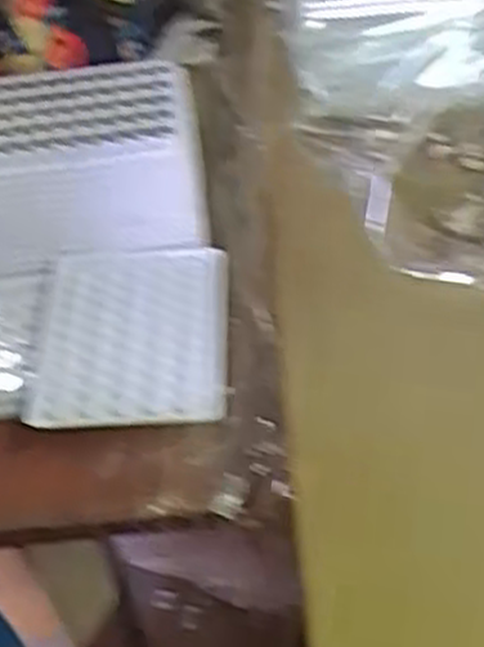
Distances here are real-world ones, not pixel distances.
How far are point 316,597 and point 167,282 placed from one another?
239mm

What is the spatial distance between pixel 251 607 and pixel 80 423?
2.535ft

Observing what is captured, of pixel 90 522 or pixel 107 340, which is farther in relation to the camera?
pixel 107 340

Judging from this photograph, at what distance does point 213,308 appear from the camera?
571 mm

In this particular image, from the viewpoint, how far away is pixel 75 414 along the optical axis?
0.507m

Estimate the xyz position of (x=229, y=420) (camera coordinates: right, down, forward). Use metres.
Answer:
(-0.006, 0.050, 0.522)

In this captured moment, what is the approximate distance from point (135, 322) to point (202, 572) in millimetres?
693

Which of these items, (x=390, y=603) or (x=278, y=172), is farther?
(x=278, y=172)

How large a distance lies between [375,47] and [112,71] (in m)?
0.196

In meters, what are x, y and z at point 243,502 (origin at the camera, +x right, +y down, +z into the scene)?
(0.001, 0.086, 0.491)

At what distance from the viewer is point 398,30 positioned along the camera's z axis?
2.289ft

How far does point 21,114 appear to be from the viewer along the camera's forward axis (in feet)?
1.973

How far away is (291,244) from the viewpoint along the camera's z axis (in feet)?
1.752

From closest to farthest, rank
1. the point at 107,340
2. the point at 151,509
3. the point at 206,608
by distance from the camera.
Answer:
the point at 151,509 < the point at 107,340 < the point at 206,608

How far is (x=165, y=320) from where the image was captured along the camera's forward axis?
0.560m

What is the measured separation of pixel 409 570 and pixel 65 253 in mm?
287

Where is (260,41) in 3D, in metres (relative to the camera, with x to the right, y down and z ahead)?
(0.014, -0.195, 0.736)

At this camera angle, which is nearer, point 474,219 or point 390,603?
point 390,603

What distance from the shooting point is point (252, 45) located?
743 mm

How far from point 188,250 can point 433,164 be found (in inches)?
6.03

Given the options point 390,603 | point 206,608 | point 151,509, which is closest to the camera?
point 390,603

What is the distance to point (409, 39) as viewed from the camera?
700 mm

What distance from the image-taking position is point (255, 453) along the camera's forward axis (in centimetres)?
50.8
